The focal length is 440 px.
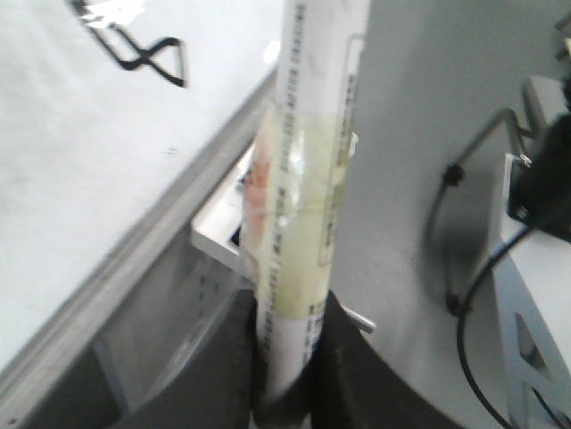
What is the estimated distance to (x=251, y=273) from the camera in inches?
4.01

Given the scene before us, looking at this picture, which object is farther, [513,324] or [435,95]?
[435,95]

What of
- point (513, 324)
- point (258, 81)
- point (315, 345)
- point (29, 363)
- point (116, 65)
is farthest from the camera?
point (513, 324)

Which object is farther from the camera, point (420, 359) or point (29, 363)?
point (420, 359)

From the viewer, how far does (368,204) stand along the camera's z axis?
4.895ft

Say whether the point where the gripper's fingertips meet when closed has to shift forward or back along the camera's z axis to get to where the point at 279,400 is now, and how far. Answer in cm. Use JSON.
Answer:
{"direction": "back", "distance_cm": 2.5}

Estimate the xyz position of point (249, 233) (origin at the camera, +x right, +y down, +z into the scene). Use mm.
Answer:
(-9, 9, 102)

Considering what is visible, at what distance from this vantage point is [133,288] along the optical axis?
0.20m

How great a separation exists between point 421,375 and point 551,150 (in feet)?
2.96

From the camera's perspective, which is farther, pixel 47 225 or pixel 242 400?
pixel 47 225

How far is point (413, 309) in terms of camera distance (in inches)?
49.47

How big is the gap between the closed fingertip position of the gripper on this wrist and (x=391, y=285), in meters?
1.25

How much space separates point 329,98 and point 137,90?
0.542ft

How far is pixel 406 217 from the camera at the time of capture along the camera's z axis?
1482 mm

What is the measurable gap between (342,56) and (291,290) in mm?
42

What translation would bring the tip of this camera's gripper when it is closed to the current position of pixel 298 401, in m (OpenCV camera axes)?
(0.003, 0.010, -0.023)

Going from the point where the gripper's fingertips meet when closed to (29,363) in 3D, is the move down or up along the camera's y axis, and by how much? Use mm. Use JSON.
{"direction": "down", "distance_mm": 29}

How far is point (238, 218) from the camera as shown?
16.88 inches

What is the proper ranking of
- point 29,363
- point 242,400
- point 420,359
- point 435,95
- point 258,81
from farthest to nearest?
point 435,95 > point 420,359 > point 258,81 > point 29,363 > point 242,400

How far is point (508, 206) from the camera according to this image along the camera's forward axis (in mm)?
409

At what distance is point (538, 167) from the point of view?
0.40 m

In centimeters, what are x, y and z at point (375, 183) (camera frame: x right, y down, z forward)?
(31.5, -4.6, 155.5)

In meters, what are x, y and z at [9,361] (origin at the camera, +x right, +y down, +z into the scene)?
(-0.100, 0.060, 0.161)

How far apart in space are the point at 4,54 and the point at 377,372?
171 millimetres

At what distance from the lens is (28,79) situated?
17.1cm

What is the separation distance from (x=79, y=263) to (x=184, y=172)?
70mm

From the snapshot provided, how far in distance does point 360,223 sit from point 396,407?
4.547 ft
